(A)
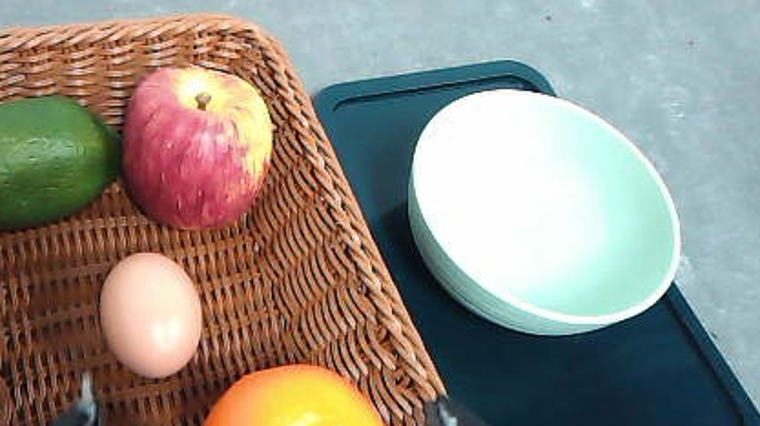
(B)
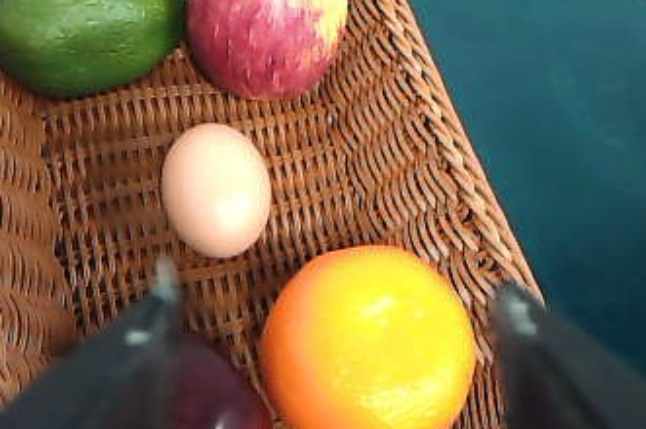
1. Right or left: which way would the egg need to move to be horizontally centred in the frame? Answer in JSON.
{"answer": "right"}
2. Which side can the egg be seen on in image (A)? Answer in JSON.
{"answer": "left"}
